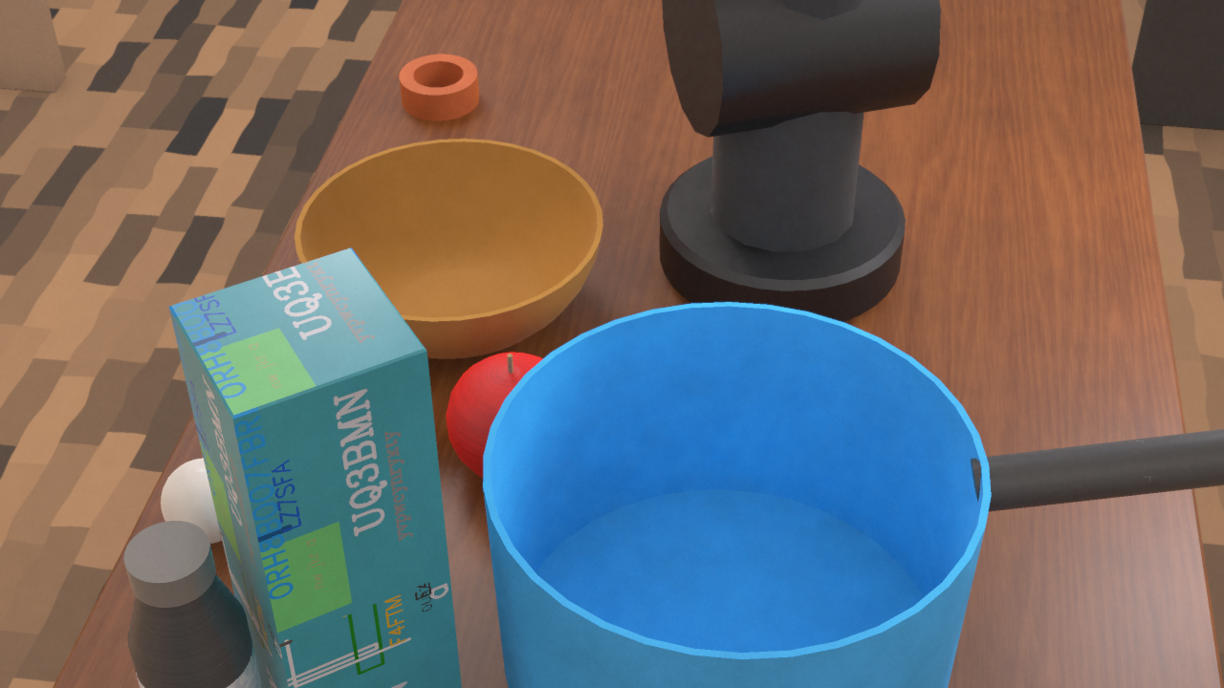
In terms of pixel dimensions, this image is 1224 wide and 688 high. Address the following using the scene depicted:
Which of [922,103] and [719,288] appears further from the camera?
[922,103]

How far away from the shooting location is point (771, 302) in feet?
2.927

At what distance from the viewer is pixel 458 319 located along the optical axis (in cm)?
82.7

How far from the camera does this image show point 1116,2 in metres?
1.179

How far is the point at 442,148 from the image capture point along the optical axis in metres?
0.948

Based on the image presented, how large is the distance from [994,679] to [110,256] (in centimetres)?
191.7

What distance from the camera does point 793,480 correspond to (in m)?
0.799

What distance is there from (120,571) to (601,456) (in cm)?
22.9

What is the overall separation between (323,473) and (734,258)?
1.238 ft

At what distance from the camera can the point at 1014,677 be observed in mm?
730

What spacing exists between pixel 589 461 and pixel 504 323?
0.101m

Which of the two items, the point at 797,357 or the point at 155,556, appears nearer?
the point at 155,556

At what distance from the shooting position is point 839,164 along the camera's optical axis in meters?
0.878

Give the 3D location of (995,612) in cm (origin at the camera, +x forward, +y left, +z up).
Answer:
(75.8, -17.2, -12.1)

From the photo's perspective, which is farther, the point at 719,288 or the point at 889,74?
the point at 719,288

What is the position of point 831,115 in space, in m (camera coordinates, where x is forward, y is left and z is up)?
(0.854, -0.111, 0.116)

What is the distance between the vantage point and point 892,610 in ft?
2.474

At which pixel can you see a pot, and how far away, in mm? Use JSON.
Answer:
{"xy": [759, 505], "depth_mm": 804}
